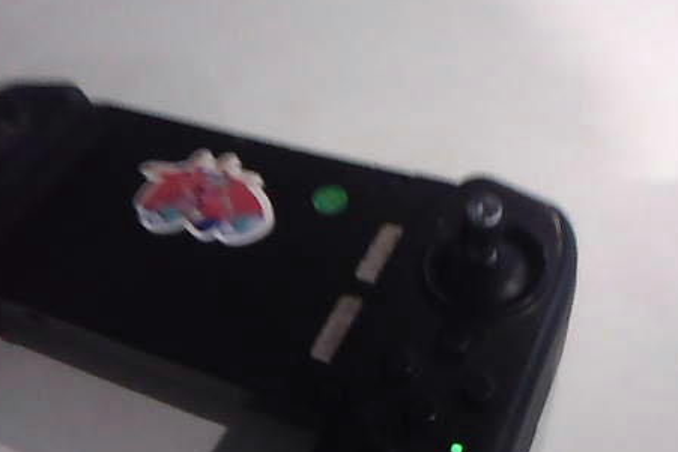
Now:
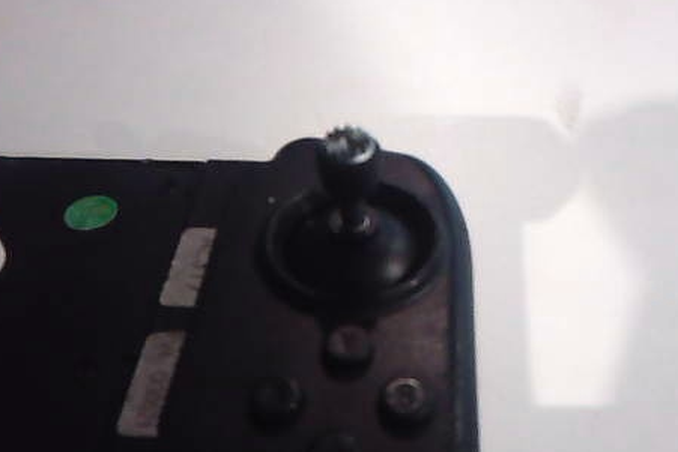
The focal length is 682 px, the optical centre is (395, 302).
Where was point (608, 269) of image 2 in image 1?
out of view
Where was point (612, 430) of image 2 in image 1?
out of view
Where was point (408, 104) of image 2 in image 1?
out of view
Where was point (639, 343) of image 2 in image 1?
out of view
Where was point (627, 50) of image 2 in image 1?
out of view
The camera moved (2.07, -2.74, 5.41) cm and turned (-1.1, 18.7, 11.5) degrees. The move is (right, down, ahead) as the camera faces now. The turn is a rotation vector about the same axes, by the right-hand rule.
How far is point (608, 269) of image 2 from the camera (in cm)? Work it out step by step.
Same point in image 1: out of view, so can't triangulate
Depth ≈ 16.1 cm
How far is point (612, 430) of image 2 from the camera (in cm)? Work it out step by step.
Same point in image 1: out of view, so can't triangulate
Depth ≈ 14.0 cm
